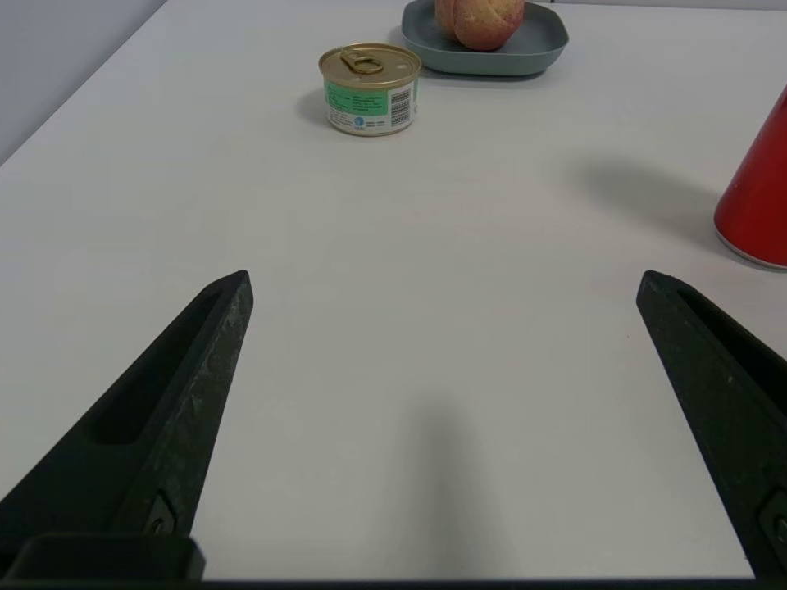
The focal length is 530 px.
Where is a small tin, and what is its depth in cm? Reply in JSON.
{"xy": [370, 88], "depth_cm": 32.2}
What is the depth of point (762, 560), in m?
0.08
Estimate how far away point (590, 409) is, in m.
0.20
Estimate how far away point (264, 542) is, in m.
0.17
